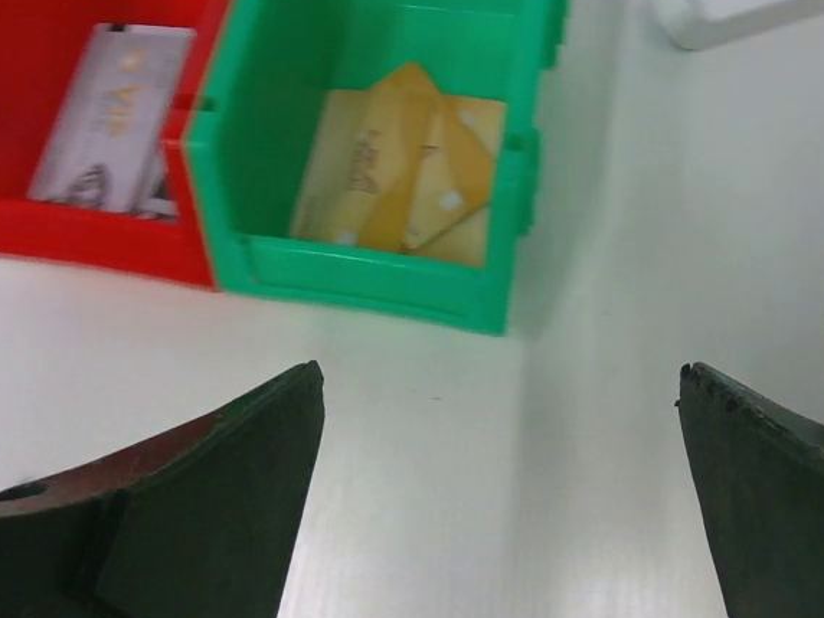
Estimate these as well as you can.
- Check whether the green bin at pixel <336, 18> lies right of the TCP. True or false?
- False.
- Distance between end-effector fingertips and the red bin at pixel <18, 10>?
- Estimated at 280 millimeters.
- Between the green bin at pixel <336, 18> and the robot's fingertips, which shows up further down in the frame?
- In the frame, the robot's fingertips appear further down.
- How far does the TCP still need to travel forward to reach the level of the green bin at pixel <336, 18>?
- 212 millimeters or so.
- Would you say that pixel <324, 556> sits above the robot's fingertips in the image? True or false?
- False.
